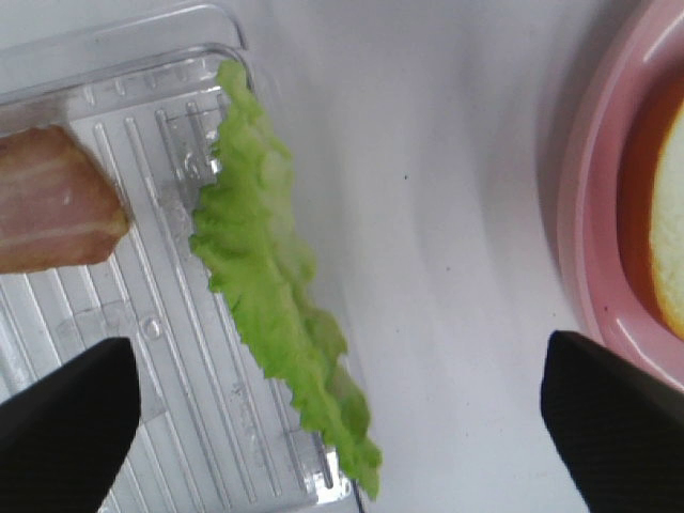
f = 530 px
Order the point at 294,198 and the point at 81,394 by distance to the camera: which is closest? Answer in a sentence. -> When the point at 294,198 and the point at 81,394 are compared by distance to the camera, the closer is the point at 81,394.
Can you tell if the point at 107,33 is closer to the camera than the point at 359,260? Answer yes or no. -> yes
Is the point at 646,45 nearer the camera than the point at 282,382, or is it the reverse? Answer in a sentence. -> Out of the point at 646,45 and the point at 282,382, closest to the camera is the point at 646,45.
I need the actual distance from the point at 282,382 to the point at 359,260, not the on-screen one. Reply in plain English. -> Straight-line distance, the point at 282,382 to the point at 359,260: 0.060 m.
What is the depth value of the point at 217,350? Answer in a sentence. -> From the lens, the point at 217,350 is about 0.213 m away.
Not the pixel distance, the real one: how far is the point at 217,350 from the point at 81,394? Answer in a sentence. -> In the real scene, the point at 217,350 and the point at 81,394 are separated by 0.119 m, point to point.
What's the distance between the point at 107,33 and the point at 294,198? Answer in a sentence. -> The estimated distance from the point at 294,198 to the point at 107,33 is 0.084 m.
